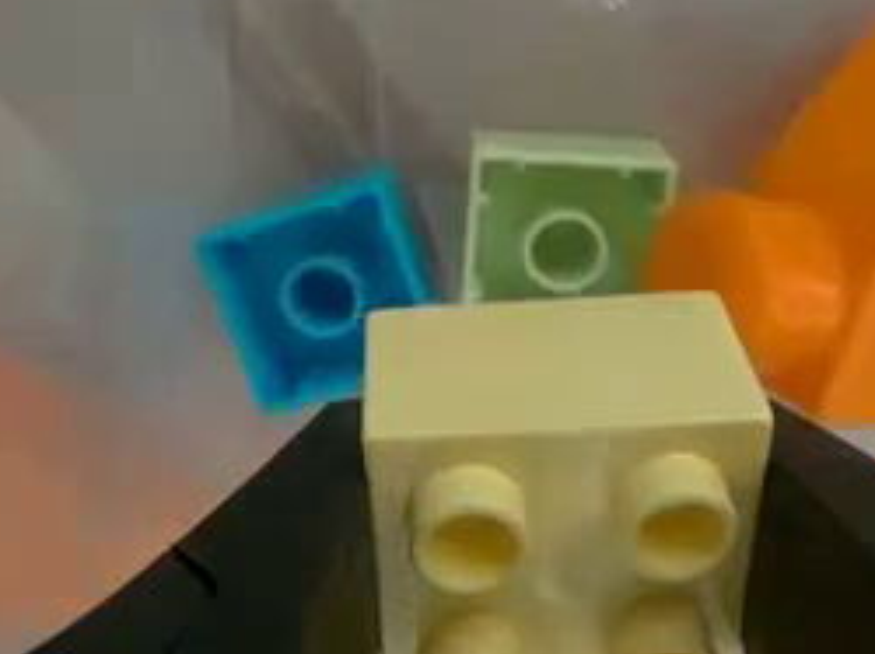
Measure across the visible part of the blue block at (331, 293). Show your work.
True span ≈ 3.3 cm
Opposite edges: (229, 331), (420, 261)
Span in the image = sqrt((420 - 229)^2 + (331 - 261)^2) = 203 px
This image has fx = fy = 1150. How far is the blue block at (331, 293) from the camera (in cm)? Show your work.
Distance from the camera = focal length * true span / span in the image = 1150 * 3.3 / 203 = 18.7 cm
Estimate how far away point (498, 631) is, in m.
0.097
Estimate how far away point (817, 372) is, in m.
0.159
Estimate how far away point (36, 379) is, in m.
0.213
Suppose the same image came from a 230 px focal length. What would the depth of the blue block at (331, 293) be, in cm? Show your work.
Distance from the camera = focal length * true span / span in the image = 230 * 3.3 / 203 = 3.7 cm
